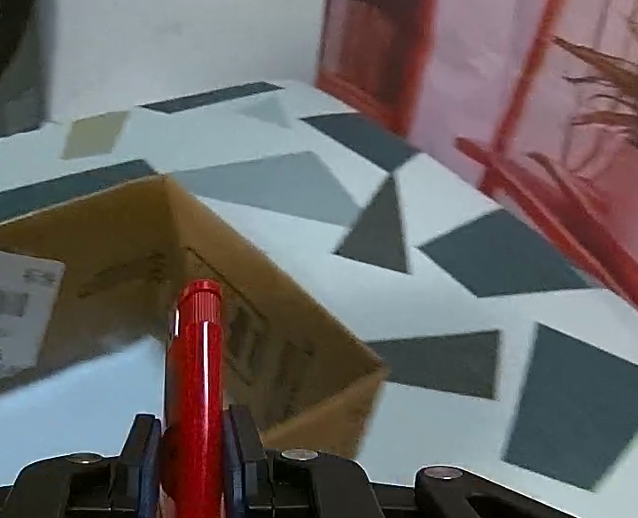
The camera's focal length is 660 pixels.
**Question:** When you look at this photo, can you tell me which of the two, pixel (120, 397) or pixel (624, 271), is positioned farther away from the camera that took it?
**Answer:** pixel (624, 271)

**Question:** What depth does the camera see pixel (73, 107) at?
**Answer:** 1.469 m, roughly.

**Question:** Is the camera closer to pixel (27, 302) than to pixel (488, 254)? Return a boolean.
**Answer:** true

**Question:** What distance separates pixel (175, 57) from the camera?
**Answer:** Somewhere near 1.349 m.

